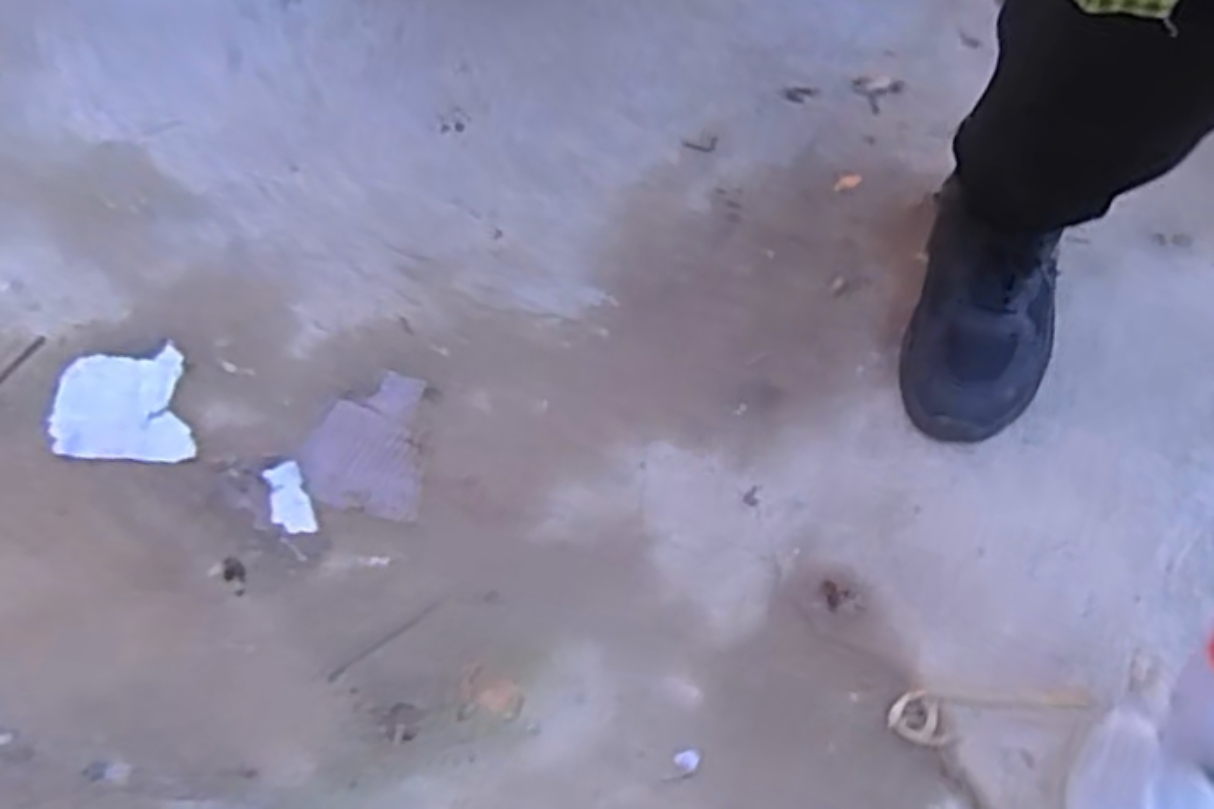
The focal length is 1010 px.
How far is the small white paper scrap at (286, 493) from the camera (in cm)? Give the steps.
Edge pixels: (278, 463), (300, 536)
True size ≈ 5.2 cm
Apparent size = sqrt((300 - 278)^2 + (536 - 463)^2) = 76 px
Depth = focal length * true size / apparent size = 1010 * 5.2 / 76 = 69.1 cm
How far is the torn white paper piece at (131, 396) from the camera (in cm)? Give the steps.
Edge pixels: (46, 436), (194, 436)
True size ≈ 10.6 cm
Apparent size = 194 - 46 = 148 px
Depth = focal length * true size / apparent size = 1010 * 10.6 / 148 = 72.3 cm
